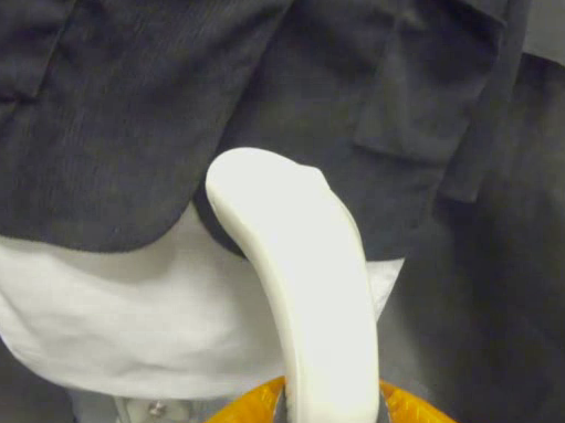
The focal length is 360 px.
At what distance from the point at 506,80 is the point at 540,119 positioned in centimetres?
24.6

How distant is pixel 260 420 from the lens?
0.096m

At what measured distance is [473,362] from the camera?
0.446 meters

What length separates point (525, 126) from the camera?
15.48 inches

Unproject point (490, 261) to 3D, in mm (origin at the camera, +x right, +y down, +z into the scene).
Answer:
(295, 78, 443)

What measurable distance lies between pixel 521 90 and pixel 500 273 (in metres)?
0.308

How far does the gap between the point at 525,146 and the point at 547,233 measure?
0.142 metres

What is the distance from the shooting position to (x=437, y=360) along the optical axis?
507 millimetres

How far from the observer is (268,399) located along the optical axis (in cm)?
11.1

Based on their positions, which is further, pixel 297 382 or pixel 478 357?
pixel 478 357

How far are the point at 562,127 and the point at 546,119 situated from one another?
0.089ft

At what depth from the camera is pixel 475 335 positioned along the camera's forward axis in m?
0.449

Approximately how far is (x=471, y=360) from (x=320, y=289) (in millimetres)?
491

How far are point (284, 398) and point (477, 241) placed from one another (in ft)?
1.487

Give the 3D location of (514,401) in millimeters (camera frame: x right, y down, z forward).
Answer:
(334, 323, 369)

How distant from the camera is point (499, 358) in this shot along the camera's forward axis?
408mm

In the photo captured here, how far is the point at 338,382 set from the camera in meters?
0.102

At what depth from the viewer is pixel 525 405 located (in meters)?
0.350

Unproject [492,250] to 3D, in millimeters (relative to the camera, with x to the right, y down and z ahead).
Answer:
(296, 59, 440)
